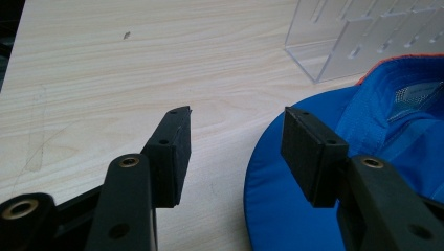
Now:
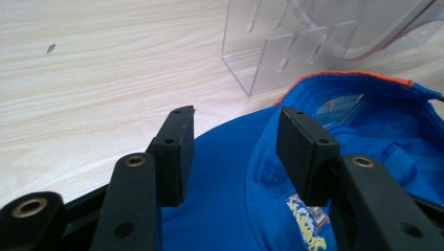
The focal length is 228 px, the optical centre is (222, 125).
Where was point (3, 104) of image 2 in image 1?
[91, 79]
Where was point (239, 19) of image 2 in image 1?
[308, 9]
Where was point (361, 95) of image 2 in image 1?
[441, 82]
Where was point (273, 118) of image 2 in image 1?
[357, 97]
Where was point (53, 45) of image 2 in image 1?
[129, 32]
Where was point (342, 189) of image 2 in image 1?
on the gripper
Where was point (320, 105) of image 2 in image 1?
[397, 90]
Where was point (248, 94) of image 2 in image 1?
[315, 81]
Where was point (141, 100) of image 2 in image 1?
[213, 82]
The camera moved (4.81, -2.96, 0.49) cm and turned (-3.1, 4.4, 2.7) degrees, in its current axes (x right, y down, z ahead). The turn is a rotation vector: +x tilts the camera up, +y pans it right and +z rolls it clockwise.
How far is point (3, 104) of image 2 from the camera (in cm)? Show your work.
Match in image 1: (91, 79)
Lens distortion: small
Without the rotation = (91, 79) rotated by (3.1, -4.4, -2.7) degrees = (62, 70)
Disparity in x = 62 - 3 = 59 px
Pixels from centre = 62 - 222 = -160 px
Depth = (focal length * move right - pixels from centre * move ahead) / disparity = (228 * 4.81 - (-160) * 0.49) / 59 = (1096.68 - (-78.4)) / 59 = 1175.08 / 59 = 19.9 cm
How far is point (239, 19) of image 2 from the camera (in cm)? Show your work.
Match in image 1: (308, 9)
Lens distortion: small
Without the rotation = (308, 9) rotated by (3.1, -4.4, -2.7) degrees = (285, -7)
Disparity in x = 285 - 239 = 46 px
Pixels from centre = 285 - 222 = 63 px
Depth = (focal length * move right - pixels from centre * move ahead) / disparity = (228 * 4.81 - 63 * 0.49) / 46 = (1096.68 - 30.87) / 46 = 1065.81 / 46 = 23.2 cm
